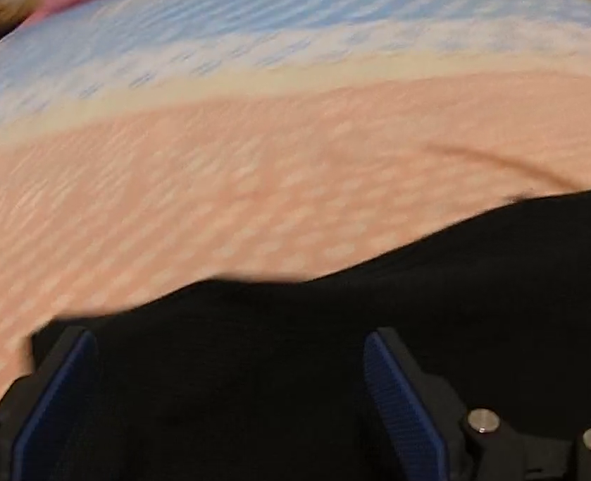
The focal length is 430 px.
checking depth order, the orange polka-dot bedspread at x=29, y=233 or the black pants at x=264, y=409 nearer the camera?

the black pants

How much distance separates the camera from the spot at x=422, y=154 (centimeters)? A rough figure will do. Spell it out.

twenty-eight centimetres

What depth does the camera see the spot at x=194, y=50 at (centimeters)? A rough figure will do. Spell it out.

fifty-one centimetres

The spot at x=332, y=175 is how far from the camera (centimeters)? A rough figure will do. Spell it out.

twenty-eight centimetres

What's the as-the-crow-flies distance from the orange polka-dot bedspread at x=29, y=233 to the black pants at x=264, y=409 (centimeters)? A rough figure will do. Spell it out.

twenty-two centimetres

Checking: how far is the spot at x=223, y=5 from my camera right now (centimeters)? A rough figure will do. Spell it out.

seventy-one centimetres

